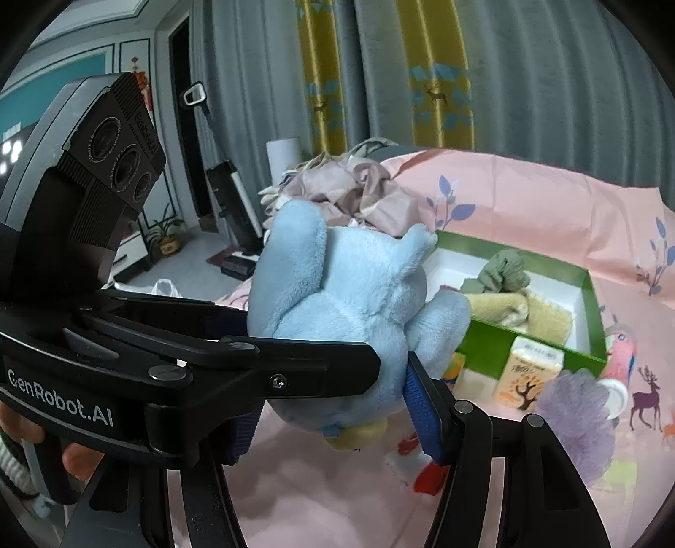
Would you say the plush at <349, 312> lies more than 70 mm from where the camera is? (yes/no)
Yes
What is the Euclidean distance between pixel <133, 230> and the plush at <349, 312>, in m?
Approx. 2.203 m
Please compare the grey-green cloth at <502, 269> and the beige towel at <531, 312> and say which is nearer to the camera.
The beige towel
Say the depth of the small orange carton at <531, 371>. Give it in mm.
Approx. 165 mm
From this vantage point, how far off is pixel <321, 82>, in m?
Approx. 0.892 m
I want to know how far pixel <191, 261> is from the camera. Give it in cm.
Approx. 170.8 cm
